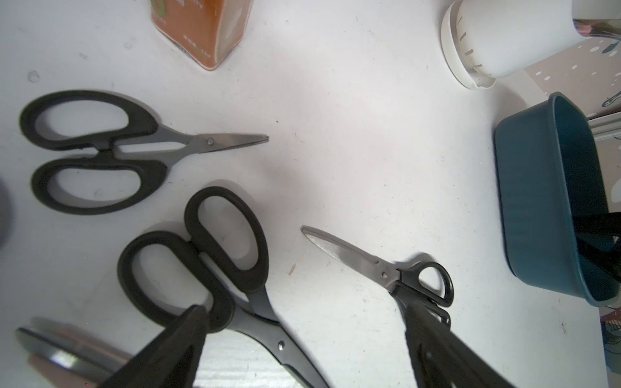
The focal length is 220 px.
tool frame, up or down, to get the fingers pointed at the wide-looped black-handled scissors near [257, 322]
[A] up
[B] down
B
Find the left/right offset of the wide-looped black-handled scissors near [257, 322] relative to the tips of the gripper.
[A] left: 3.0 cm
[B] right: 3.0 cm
A
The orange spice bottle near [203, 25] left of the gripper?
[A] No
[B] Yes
B
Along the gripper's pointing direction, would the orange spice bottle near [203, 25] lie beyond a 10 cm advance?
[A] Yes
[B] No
B
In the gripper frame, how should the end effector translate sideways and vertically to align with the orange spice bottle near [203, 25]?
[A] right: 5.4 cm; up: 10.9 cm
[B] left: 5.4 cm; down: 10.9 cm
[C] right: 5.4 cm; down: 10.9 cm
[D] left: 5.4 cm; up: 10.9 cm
D
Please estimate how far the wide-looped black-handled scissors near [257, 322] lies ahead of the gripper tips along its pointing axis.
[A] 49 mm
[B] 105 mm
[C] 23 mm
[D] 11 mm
C
